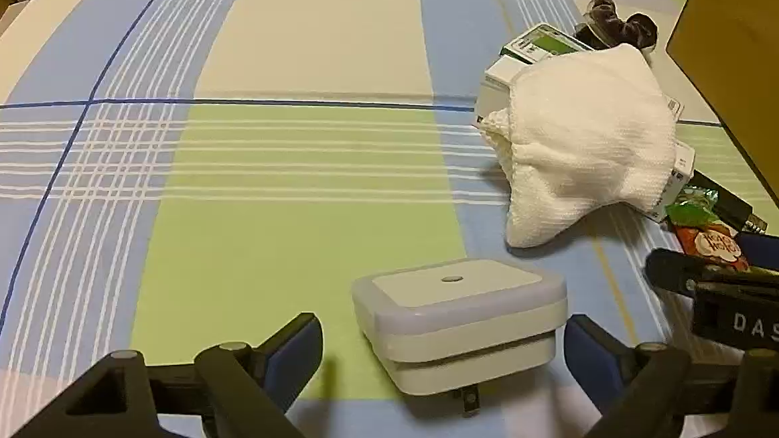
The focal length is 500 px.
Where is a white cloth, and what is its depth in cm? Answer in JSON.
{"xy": [583, 136], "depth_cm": 21.5}
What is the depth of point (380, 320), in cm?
13.3
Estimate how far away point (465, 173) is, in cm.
26.6
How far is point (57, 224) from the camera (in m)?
0.19
